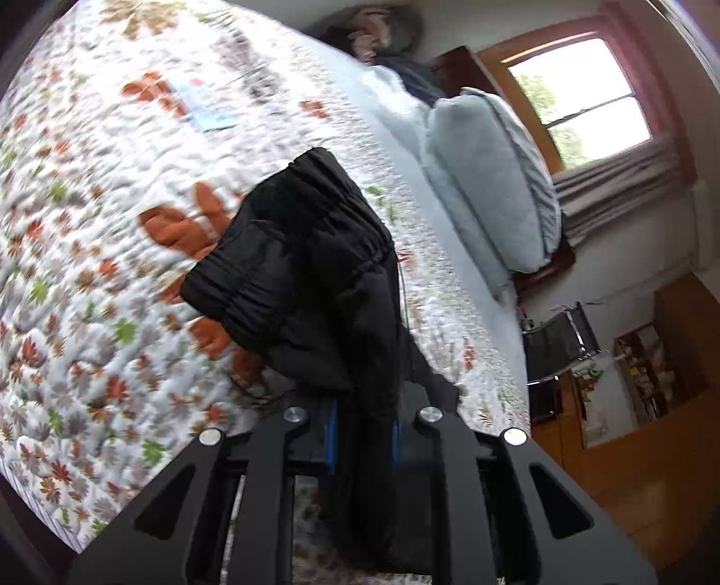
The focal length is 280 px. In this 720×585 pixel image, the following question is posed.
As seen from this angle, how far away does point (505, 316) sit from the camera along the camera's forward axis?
3.854 ft

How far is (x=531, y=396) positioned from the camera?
148.3cm

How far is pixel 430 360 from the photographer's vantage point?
45.1 cm

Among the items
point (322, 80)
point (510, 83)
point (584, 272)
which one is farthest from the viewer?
point (584, 272)

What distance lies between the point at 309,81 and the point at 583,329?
71.02 inches

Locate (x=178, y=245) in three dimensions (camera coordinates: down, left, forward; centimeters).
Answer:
(-3.2, 11.8, 14.7)

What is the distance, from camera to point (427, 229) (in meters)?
0.69

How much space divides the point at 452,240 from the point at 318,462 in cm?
89.6

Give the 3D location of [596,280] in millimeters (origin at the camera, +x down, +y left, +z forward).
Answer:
(-142, -2101, 1818)

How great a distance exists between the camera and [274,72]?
32.9cm

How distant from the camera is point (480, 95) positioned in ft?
2.23

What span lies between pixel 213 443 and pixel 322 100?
23.00 inches

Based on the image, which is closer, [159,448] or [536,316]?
[159,448]

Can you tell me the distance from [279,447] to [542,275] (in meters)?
2.32

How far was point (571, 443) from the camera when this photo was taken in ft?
4.45

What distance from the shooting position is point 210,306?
0.10 m

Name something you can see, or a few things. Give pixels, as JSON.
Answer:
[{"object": "pants", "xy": [306, 252]}]

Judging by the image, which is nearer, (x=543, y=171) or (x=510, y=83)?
(x=543, y=171)
